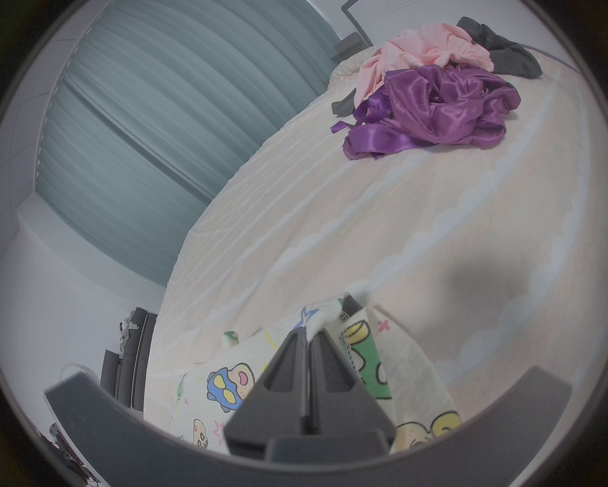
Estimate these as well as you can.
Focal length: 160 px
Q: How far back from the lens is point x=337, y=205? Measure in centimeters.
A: Maybe 18.0 centimeters.
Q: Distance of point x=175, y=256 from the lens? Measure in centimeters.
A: 159.2 centimeters or so.
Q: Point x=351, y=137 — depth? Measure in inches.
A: 7.7 inches or so.
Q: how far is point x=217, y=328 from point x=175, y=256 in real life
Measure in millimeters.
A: Approximately 1923 millimeters.
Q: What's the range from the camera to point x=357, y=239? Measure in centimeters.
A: It's roughly 14.1 centimeters from the lens.
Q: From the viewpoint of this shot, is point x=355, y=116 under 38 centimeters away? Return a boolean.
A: true
